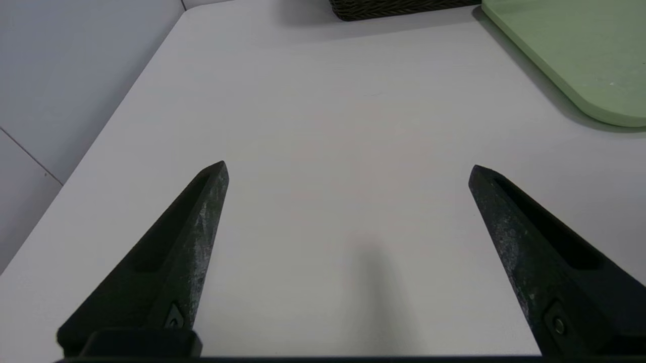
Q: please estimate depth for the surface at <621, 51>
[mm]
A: roughly 296 millimetres
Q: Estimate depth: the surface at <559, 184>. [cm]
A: roughly 20.7 centimetres
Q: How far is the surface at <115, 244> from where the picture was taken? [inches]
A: roughly 8.7 inches
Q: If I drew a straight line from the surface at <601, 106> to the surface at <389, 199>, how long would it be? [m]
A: roughly 0.189 metres
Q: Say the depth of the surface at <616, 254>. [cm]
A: roughly 17.2 centimetres
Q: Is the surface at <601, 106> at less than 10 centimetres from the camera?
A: no
